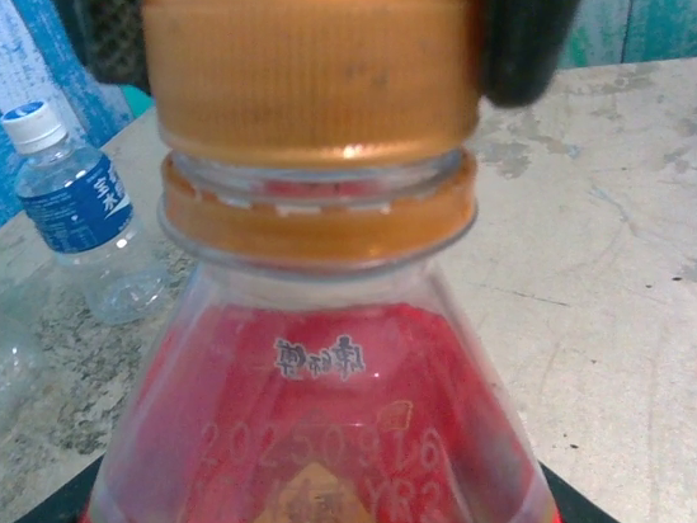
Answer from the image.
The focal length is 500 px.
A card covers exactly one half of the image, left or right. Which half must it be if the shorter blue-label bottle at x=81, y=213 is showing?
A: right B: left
A: right
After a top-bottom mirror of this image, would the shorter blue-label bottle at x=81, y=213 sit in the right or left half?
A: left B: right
A: left
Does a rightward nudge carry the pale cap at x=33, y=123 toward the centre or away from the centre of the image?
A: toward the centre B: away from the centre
A: toward the centre
